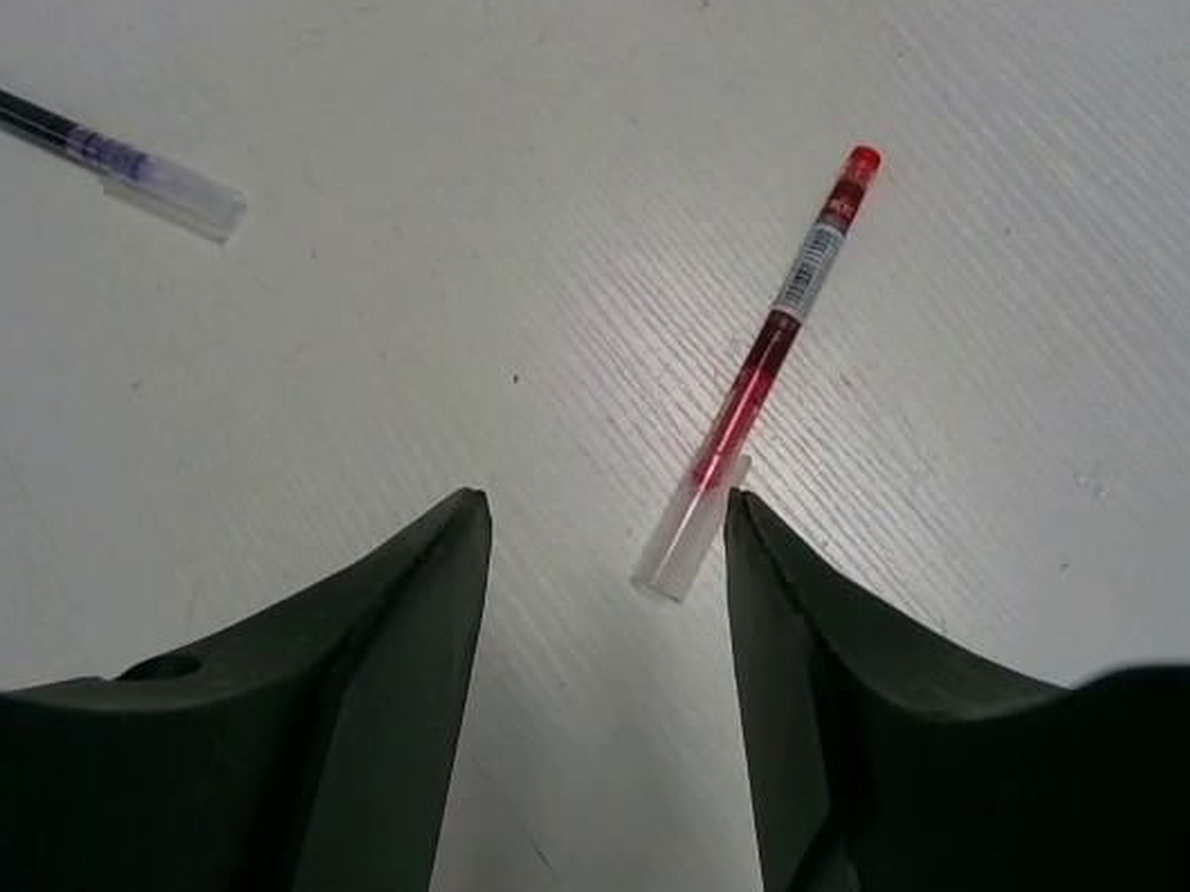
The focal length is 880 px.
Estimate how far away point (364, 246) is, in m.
0.260
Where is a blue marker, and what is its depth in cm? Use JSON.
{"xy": [160, 187], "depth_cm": 26.1}
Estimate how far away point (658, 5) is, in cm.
27.8
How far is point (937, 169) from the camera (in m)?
0.264
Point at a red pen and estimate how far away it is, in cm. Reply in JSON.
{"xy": [674, 553], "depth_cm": 23.8}
